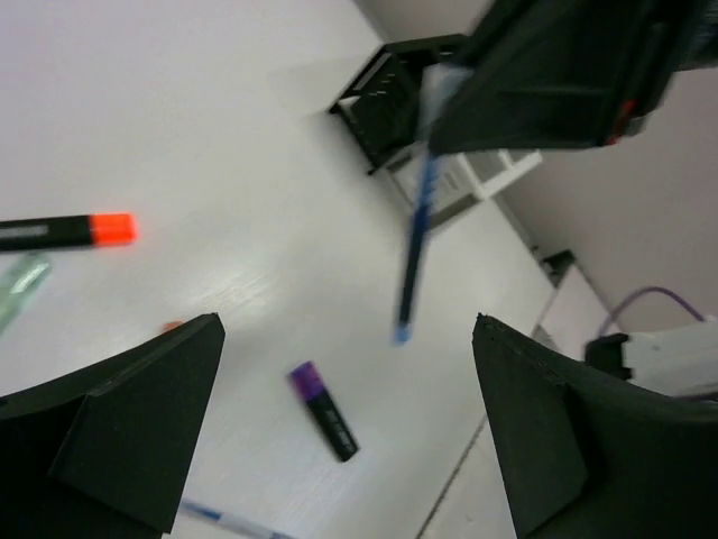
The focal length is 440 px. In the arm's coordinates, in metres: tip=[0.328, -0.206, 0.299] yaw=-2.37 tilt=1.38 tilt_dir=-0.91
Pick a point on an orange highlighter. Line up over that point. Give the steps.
Orange highlighter: at (101, 229)
Going straight down, the gripper lands at: (176, 429)
Error right in the image ≈ -0.095 m
Error up in the image ≈ 0.154 m
Image right, in the arm's axes = (cos(yaw), sin(yaw)) = (cos(-2.37), sin(-2.37)) = (-0.717, -0.697)
Image up, in the arm's axes = (-sin(yaw), cos(yaw)) = (0.697, -0.717)
Move = error right × image right + error up × image up = -0.095 × (-0.717, -0.697) + 0.154 × (0.697, -0.717) = (0.175, -0.044) m
Target = tip + move = (0.328, -0.206) + (0.175, -0.044) = (0.503, -0.250) m
Length of the move = √(0.175² + (-0.044)²) = 0.180 m
Lined up before moving (within 0.02 m)? 0.180 ≥ 0.02, so no
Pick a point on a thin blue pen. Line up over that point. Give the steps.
Thin blue pen: at (232, 522)
Going straight down, the gripper lands at: (176, 429)
Error right in the image ≈ 0.060 m
Error up in the image ≈ -0.071 m
Image right, in the arm's axes = (cos(yaw), sin(yaw)) = (cos(-2.37), sin(-2.37)) = (-0.717, -0.697)
Image up, in the arm's axes = (-sin(yaw), cos(yaw)) = (0.697, -0.717)
Move = error right × image right + error up × image up = 0.060 × (-0.717, -0.697) + (-0.071) × (0.697, -0.717) = (-0.093, 0.009) m
Target = tip + move = (0.328, -0.206) + (-0.093, 0.009) = (0.235, -0.197) m
Length of the move = √((-0.093)² + 0.009²) = 0.093 m
Lined up before moving (within 0.02 m)? 0.093 ≥ 0.02, so no
